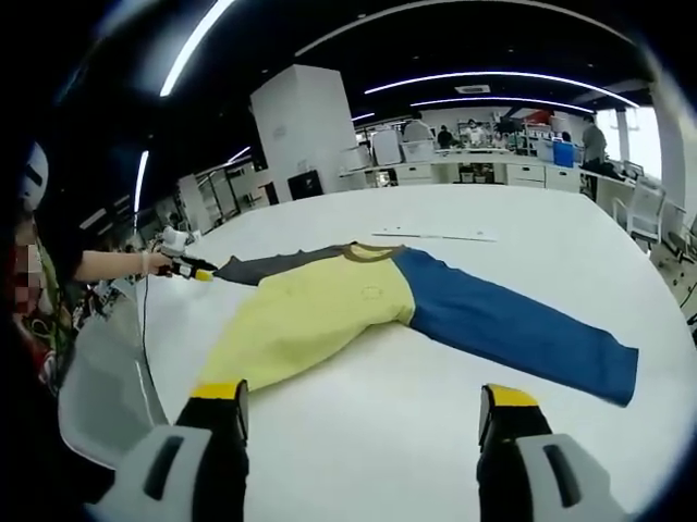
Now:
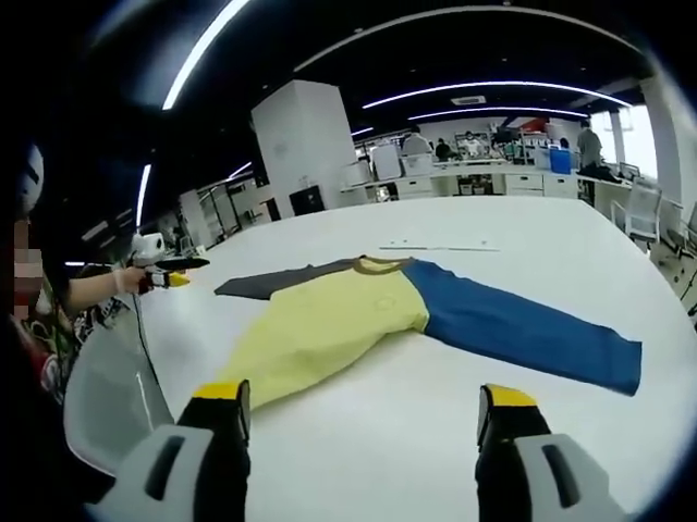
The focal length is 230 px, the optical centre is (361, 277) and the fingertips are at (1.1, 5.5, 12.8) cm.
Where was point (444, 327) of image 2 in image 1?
[431, 321]
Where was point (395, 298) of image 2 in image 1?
[383, 288]
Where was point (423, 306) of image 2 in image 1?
[410, 297]
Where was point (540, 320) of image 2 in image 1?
[533, 318]
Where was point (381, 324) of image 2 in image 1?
[367, 315]
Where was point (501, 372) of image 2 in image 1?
[489, 372]
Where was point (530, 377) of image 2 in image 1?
[520, 379]
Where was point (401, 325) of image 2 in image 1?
[386, 317]
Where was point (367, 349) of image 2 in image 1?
[350, 340]
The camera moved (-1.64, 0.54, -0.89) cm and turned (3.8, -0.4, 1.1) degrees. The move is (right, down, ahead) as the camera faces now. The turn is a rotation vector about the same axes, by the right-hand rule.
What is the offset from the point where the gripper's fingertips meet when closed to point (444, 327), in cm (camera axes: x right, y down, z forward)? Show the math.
Same point in image 1: (431, 321)
Lens distortion: small
Without the rotation = (431, 321) rotated by (-3.8, 0.4, -1.1) degrees = (435, 336)
Disparity in x = 435 - 444 = -9 px, too small to triangulate
Estimated depth ≈ 26.6 cm
Right of the camera ≈ 10.3 cm
Down from the camera ≈ 6.3 cm
From the fingertips = (right, down, depth) - fingertips = (10.3, 6.3, 26.6) - (1.1, 5.5, 12.8) = (9.2, 0.8, 13.8) cm
Would the fingertips close on that exact spot? no
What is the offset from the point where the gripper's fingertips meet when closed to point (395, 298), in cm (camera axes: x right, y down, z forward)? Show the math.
Same point in image 1: (383, 288)
Lens distortion: small
Without the rotation = (383, 288) rotated by (-3.8, 0.4, -1.1) degrees = (385, 303)
Disparity in x = 385 - 395 = -10 px
Pixels from centre = 385 - 361 = 24 px
Depth = (focal length * move right - pixels from centre * move ahead) / disparity = (230 * (-1.64) - 24 * (-0.89)) / (-10) = (-377.2 - (-21.36)) / (-10) = -355.84 / (-10) = 35.6 cm
Right of the camera ≈ 5.4 cm
Down from the camera ≈ 3.4 cm
From the fingertips = (right, down, depth) - fingertips = (5.4, 3.4, 35.6) - (1.1, 5.5, 12.8) = (4.3, -2.1, 22.8) cm
Would the fingertips close on that exact spot? no
